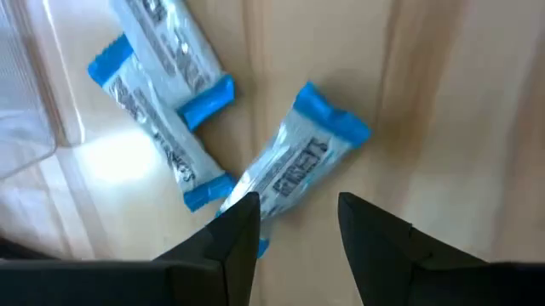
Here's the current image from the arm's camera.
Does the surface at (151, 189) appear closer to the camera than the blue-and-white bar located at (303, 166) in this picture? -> No
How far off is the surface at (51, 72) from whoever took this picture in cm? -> 17.0
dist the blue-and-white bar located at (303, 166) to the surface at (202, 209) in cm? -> 8.2
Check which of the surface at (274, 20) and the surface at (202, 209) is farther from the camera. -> surface at (202, 209)
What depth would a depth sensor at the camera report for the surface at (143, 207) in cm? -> 19.0
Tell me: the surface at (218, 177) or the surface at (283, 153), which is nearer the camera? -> surface at (283, 153)
